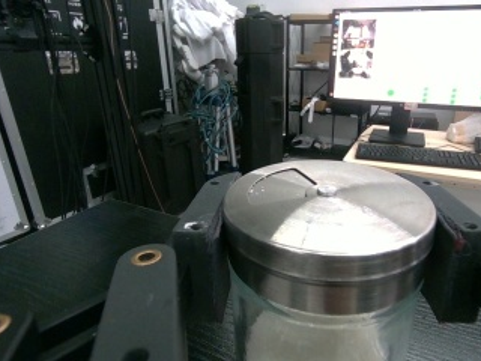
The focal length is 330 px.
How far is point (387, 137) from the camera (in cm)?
136.3
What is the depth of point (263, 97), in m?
2.290
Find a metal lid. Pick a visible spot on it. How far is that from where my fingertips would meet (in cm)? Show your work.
Where the fingertips would meet: at (312, 198), depth ≈ 11.2 cm
Metal lid: at (329, 221), depth ≈ 7.3 cm
Forward = object depth - fingertip depth = 7.3 - 11.2 = -3.9 cm
Right of the fingertips ≈ 0.1 cm
Down from the fingertips ≈ 0.3 cm
Total distance = sqrt(forward^2 + right^2 + down^2) = sqrt((-3.9)^2 + 0.1^2 + 0.3^2) = 3.9 cm
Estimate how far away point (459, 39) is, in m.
1.144
